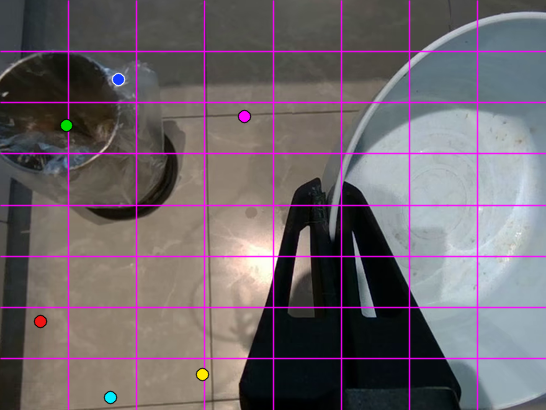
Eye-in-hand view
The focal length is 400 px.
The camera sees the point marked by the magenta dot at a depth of 908 millimeters.
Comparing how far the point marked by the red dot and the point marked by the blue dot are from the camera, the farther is the point marked by the red dot.
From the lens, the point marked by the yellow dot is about 802 millimeters away.
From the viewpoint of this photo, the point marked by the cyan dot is 793 millimeters away.
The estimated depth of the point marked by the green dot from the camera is 722 millimeters.
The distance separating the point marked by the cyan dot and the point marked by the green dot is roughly 524 millimeters.
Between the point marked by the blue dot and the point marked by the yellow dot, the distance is 566 millimeters.
